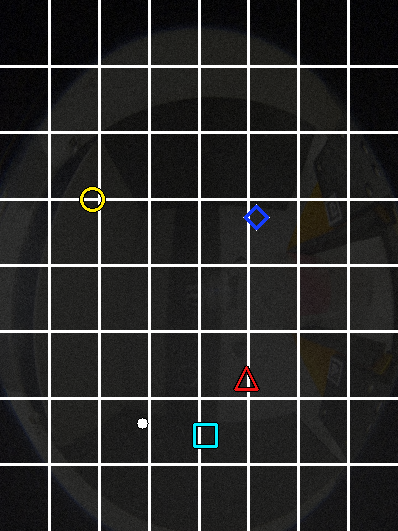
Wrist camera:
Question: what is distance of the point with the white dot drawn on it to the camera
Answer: It's about 21.1 cm away.

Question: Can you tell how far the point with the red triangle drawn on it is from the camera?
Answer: Maybe 27.2 cm.

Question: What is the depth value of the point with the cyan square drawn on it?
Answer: It's 19.5 cm away.

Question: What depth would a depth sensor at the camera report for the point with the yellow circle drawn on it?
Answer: Its depth is about 24.1 cm.

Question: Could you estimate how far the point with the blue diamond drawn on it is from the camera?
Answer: Estimated at 40.9 cm.

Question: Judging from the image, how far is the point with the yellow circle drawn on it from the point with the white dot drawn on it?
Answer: Approximately 42.1 cm.

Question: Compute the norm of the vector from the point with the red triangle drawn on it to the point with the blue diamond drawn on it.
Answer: I get 36.8 cm.

